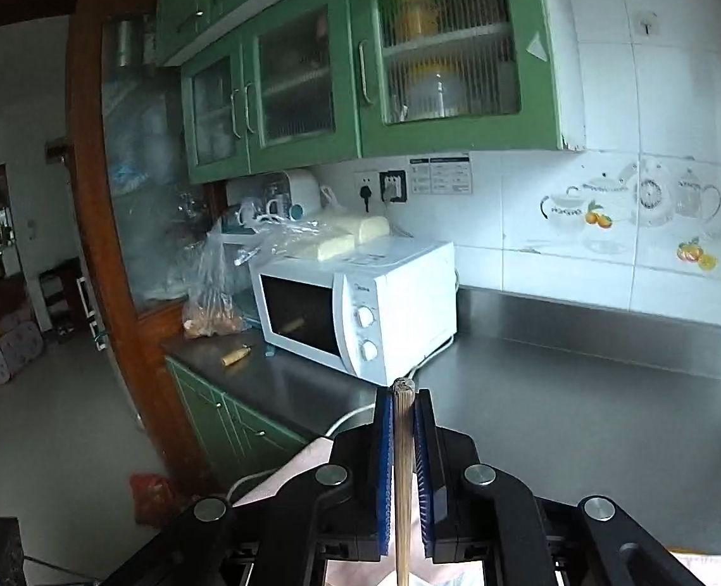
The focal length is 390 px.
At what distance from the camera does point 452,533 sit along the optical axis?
0.06m

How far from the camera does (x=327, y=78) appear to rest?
2.336 ft

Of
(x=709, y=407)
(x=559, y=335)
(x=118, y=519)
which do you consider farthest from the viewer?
(x=118, y=519)

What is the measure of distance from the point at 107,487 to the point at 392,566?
176.7 cm

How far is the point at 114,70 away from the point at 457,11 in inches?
42.33

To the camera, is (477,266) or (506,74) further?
(477,266)

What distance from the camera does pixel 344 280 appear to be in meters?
0.76

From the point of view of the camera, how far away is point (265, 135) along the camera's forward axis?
86.6 cm

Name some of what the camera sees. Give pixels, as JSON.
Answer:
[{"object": "single wooden chopstick", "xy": [402, 512]}]

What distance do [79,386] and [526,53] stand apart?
330.1 cm

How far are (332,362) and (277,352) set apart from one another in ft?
0.68

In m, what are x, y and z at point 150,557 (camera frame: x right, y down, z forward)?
(-0.039, 0.046, 0.051)

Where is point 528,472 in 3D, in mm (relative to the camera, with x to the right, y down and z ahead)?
(254, 279, 516)

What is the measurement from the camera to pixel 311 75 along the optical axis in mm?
738

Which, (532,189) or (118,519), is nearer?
(532,189)

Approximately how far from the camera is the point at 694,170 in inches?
21.68

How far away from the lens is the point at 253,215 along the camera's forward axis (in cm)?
117.7

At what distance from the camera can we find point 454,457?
84 millimetres
